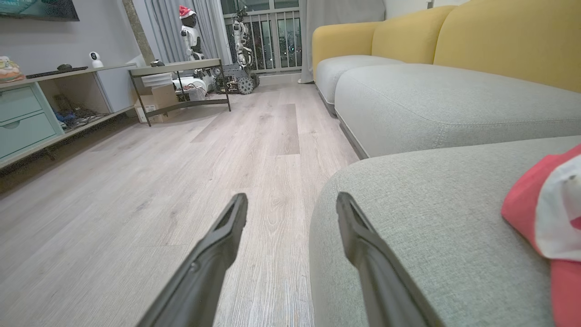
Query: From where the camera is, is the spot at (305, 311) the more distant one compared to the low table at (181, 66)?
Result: no
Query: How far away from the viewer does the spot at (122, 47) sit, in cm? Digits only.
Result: 227.2
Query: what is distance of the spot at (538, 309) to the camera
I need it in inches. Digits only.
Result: 5.1
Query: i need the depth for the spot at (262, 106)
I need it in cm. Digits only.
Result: 216.9
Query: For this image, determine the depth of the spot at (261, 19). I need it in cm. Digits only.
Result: 320.7
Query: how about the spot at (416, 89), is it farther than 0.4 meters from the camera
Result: yes
